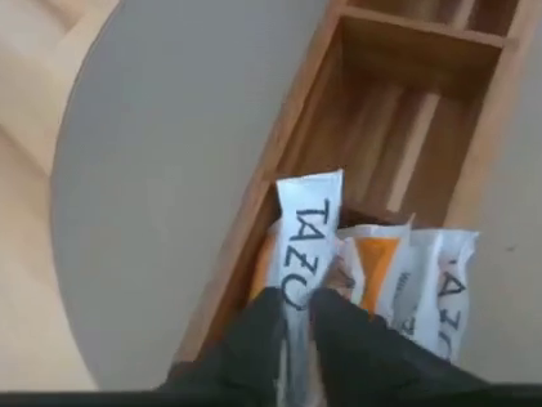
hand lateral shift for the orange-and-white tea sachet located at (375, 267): 2.2 centimeters to the right
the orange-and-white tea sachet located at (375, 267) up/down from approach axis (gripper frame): 0.5 centimeters up
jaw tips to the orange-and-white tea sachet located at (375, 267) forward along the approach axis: 1.3 centimeters
